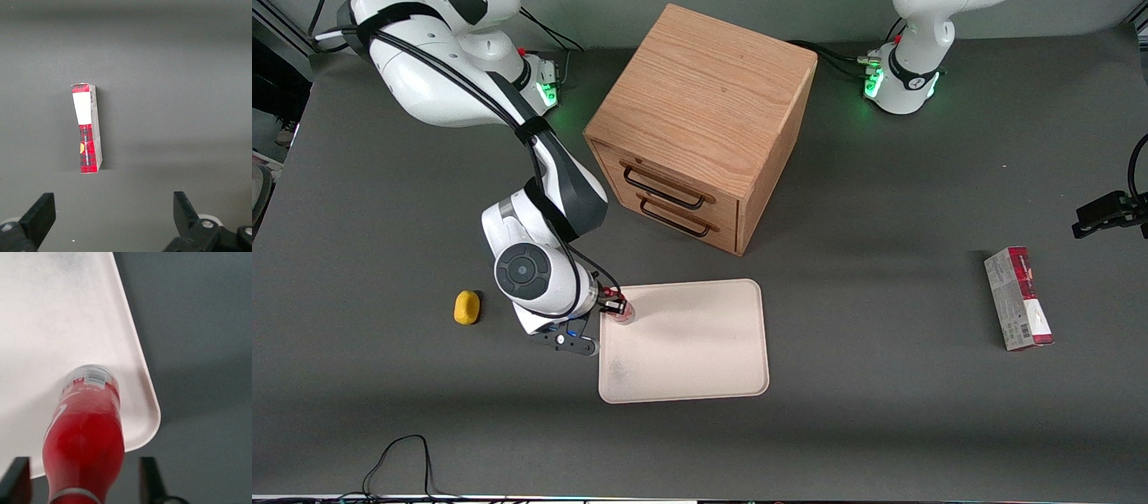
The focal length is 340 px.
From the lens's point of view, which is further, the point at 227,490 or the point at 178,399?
the point at 227,490

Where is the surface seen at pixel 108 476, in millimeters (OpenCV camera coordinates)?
(-10, 54, 187)

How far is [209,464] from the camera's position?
13.24 inches

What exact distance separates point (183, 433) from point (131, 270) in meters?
0.16

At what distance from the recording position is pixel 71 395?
0.24 m

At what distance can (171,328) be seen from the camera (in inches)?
11.65

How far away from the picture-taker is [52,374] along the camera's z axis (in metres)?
0.30

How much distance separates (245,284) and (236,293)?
11 millimetres

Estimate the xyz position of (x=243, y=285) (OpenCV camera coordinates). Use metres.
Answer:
(0.100, -0.079, 0.291)

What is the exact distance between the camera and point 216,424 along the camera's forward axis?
1.066ft

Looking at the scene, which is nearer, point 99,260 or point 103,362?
point 99,260

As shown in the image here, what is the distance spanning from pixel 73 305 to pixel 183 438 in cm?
15.9

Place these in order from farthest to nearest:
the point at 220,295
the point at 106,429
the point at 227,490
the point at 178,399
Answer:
1. the point at 227,490
2. the point at 178,399
3. the point at 220,295
4. the point at 106,429

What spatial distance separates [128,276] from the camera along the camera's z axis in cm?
28.1

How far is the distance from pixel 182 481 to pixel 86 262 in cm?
22.5

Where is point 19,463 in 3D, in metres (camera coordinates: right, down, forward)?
(-0.045, 0.036, 0.143)

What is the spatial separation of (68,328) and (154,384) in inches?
3.64

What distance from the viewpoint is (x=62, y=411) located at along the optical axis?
0.717ft

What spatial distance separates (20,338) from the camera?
28.7 cm

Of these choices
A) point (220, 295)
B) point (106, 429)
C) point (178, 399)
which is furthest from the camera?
point (178, 399)

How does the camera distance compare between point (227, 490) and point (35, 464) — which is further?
point (227, 490)

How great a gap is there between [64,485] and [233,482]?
22.7 cm

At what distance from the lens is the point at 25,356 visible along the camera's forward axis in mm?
292
